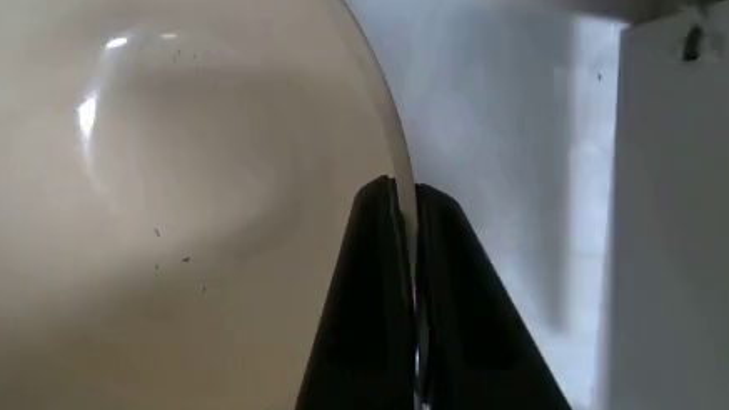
Q: Depth estimate for point x=673, y=395, please.
(1) 457 millimeters
(2) 220 millimeters
(3) 51 millimeters
(4) 106 millimeters
A: (1) 457 millimeters
Q: Depth estimate for point x=471, y=114, please.
(1) 2395 millimeters
(2) 604 millimeters
(3) 956 millimeters
(4) 1513 millimeters
A: (2) 604 millimeters
Q: Estimate the true distance between point x=704, y=174 and point x=673, y=395.
(1) 70 millimeters
(2) 115 millimeters
(3) 190 millimeters
(4) 42 millimeters
A: (3) 190 millimeters
Q: Where along the depth axis is point x=706, y=324, counting from the camera?
(1) 418 millimeters
(2) 284 millimeters
(3) 615 millimeters
A: (1) 418 millimeters
Q: Check: point x=609, y=124 nearer than 400 millimeters to camera?
(1) Yes
(2) No
A: (2) No
